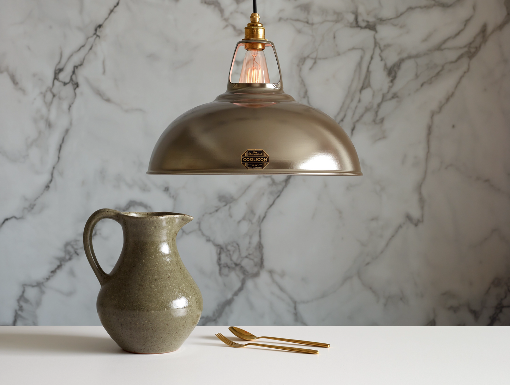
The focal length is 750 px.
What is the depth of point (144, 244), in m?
1.508
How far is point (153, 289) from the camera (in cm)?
147.3
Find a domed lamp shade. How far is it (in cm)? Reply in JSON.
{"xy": [254, 128], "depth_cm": 119.4}
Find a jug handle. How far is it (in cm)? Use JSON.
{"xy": [89, 239], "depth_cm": 157.9}
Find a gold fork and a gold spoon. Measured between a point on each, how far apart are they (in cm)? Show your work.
Gold fork: pixel (273, 346), depth ≈ 155.7 cm
Gold spoon: pixel (254, 337), depth ≈ 159.7 cm
Gap across the image ≈ 4.0 cm
Depth gap = 159.7 − 155.7 = 4.0 cm
Distance = √(gap across the image² + depth gap²) = √(4.0² + 4.0²) = 5.7 cm
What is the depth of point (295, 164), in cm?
118.5
